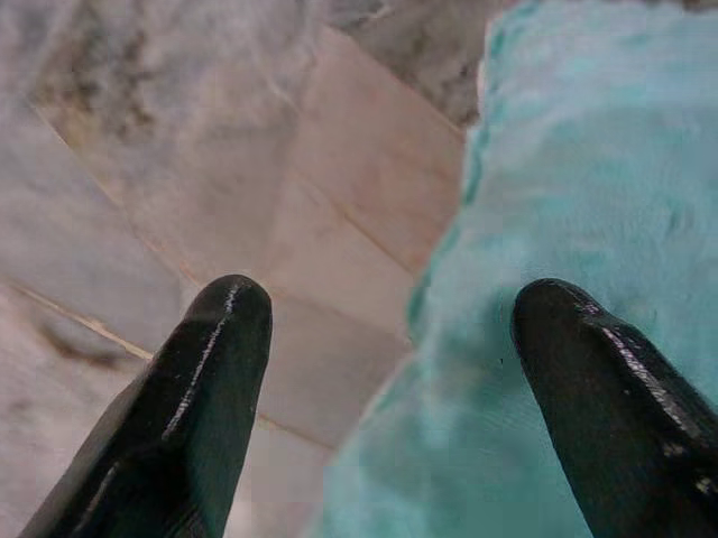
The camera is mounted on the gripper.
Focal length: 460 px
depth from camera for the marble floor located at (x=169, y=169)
54.3 cm.
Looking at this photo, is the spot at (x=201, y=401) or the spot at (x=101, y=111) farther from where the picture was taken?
The spot at (x=101, y=111).
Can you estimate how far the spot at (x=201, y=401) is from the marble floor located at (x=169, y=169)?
54.1 cm.
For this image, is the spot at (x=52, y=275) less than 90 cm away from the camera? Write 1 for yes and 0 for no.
1
